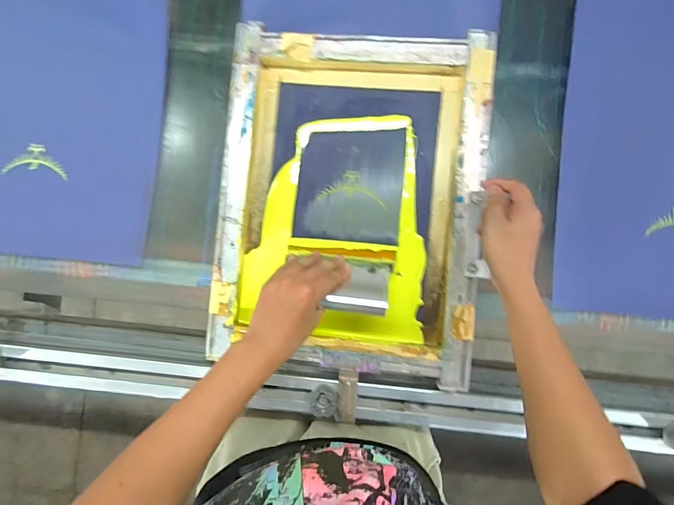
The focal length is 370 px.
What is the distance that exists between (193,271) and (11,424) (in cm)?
139.6

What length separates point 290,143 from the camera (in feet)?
1.875

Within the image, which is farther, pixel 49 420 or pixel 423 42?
pixel 49 420

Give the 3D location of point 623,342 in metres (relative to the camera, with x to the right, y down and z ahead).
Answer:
(0.439, 0.138, 0.573)

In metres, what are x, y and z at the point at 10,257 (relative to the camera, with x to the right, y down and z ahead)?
(-0.518, 0.008, 0.596)

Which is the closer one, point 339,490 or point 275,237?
point 339,490

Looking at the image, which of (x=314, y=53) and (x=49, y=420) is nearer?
(x=314, y=53)

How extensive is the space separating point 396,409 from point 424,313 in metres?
0.154

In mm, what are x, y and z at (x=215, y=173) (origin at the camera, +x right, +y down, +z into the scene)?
(-191, -125, 586)

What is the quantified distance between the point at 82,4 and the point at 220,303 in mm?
603

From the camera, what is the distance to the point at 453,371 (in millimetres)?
518

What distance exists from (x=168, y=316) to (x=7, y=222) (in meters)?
0.749

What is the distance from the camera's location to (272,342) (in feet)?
1.358

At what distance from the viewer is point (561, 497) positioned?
344 millimetres

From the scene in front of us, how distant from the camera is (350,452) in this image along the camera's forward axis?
0.435m

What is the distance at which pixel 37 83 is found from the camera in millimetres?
665

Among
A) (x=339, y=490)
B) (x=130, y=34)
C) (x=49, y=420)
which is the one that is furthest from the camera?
(x=49, y=420)

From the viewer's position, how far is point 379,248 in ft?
1.798

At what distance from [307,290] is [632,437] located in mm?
538

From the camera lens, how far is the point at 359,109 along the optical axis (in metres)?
0.559

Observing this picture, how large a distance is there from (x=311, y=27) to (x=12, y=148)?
578 mm

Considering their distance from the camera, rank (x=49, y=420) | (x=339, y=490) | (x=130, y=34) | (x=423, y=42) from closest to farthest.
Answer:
(x=339, y=490), (x=423, y=42), (x=130, y=34), (x=49, y=420)

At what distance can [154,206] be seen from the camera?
584 millimetres
